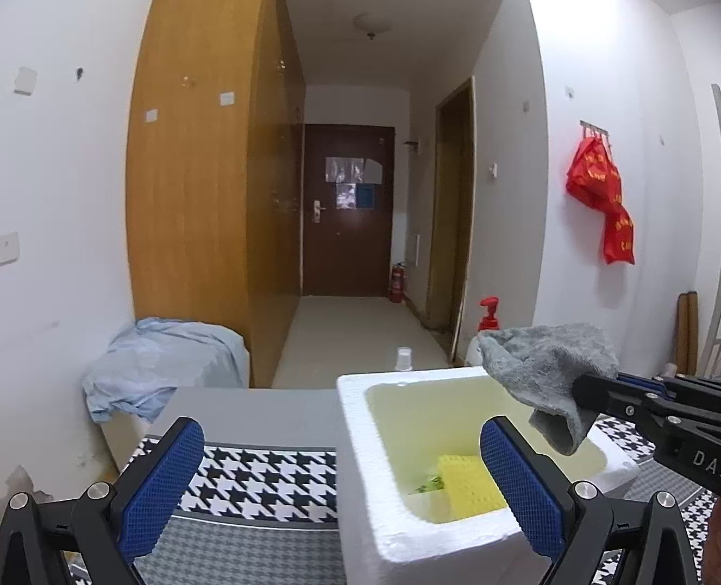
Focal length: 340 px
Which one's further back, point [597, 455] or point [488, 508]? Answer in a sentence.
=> I'd go with point [488, 508].
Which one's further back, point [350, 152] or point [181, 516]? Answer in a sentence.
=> I'd go with point [350, 152].
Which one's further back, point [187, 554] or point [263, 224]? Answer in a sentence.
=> I'd go with point [263, 224].
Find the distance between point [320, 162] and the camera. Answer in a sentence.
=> I'd estimate 141.1 inches.
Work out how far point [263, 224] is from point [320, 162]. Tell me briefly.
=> Around 88.5 inches, point to point.
